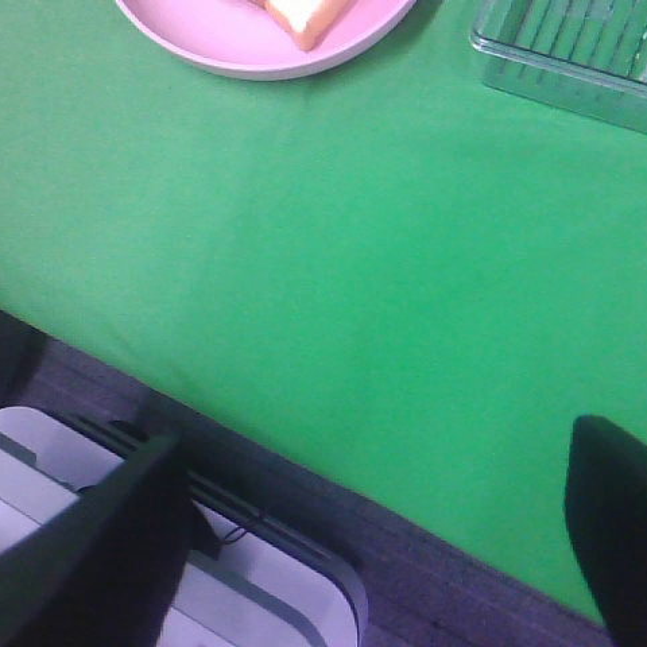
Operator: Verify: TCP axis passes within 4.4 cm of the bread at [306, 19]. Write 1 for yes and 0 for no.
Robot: 0
